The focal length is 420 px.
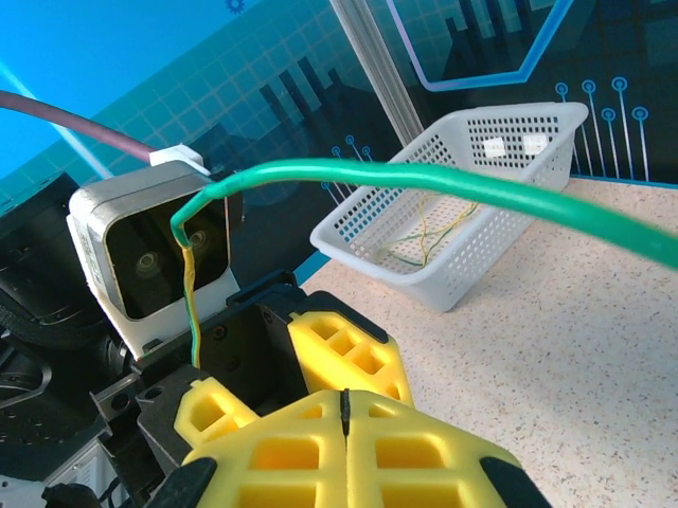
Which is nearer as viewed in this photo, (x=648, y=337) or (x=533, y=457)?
(x=533, y=457)

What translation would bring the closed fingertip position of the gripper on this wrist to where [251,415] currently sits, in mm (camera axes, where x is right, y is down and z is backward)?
(-28, 12, -30)

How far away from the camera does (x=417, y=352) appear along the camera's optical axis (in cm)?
49.9

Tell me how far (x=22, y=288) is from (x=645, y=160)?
2.085 ft

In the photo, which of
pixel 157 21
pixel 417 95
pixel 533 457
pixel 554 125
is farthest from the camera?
pixel 417 95

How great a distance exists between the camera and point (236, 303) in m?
0.173

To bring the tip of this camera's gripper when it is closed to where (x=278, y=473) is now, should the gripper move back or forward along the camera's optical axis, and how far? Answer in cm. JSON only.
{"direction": "back", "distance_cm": 3.3}

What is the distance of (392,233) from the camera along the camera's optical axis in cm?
69.6

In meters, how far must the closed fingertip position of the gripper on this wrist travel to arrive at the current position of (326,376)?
0.060

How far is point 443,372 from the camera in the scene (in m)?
0.462

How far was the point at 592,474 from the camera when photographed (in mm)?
321

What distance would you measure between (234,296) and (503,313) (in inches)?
15.16

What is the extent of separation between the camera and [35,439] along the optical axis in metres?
0.233

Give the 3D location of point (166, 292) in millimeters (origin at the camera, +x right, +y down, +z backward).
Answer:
(-63, 12, -150)

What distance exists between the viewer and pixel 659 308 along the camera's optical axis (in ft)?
1.280

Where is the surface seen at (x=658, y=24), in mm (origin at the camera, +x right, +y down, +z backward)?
(319, -235, -414)

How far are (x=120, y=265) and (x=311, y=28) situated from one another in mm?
712

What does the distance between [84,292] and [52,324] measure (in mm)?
22

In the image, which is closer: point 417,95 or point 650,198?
point 650,198

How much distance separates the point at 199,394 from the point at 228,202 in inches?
2.57

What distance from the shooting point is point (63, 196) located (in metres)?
0.187

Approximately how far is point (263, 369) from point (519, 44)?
0.563 metres

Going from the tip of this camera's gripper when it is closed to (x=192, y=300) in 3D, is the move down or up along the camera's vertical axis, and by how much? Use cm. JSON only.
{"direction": "up", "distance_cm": 1.9}

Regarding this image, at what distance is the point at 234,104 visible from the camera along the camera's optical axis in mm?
691

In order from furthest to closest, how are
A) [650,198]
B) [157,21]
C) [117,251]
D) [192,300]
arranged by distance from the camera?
[157,21]
[650,198]
[192,300]
[117,251]

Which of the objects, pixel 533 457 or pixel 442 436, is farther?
pixel 533 457

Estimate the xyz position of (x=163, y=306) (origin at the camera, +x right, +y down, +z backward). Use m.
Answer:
(-0.066, 0.018, -0.154)
